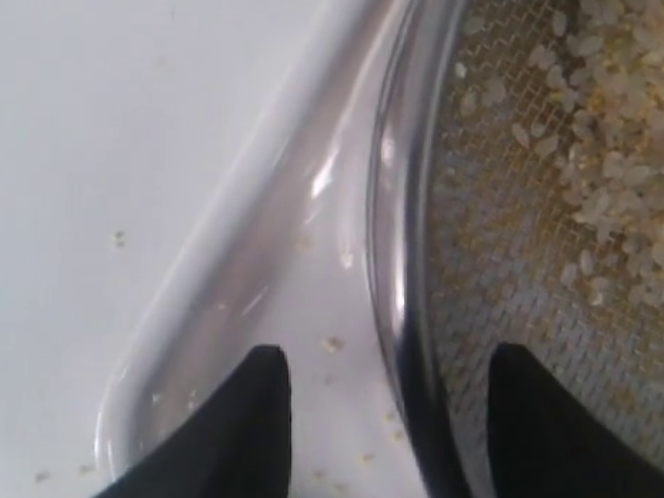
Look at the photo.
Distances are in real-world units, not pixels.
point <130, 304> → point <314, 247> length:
3.3 cm.
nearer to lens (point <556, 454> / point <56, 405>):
Point <556, 454>.
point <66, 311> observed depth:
12.2 cm.
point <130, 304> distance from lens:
12.5 cm.
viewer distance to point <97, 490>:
13.0 cm.
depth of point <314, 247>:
12.9 cm.
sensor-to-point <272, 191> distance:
12.6 cm.
